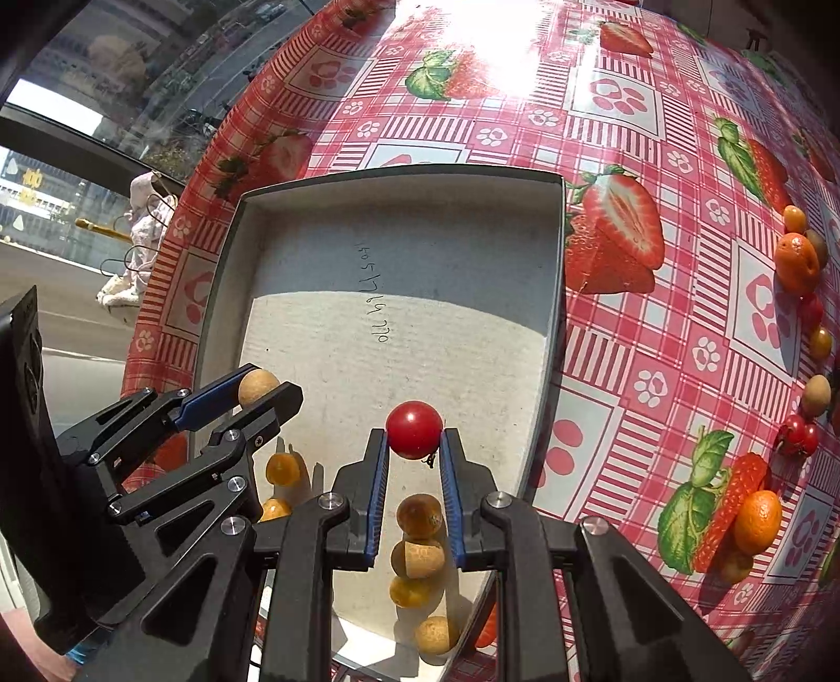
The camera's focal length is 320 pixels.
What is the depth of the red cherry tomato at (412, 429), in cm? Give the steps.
True size: about 2.3 cm
Endpoints: (406, 459), (419, 400)
Size in pixels = sqrt((419 - 406)^2 + (459 - 400)^2) = 60 px
Depth = focal length * true size / size in pixels = 320 * 2.3 / 60 = 12.3 cm
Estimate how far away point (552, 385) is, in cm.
14.5
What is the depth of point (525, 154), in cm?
15.9
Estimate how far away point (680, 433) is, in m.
0.12
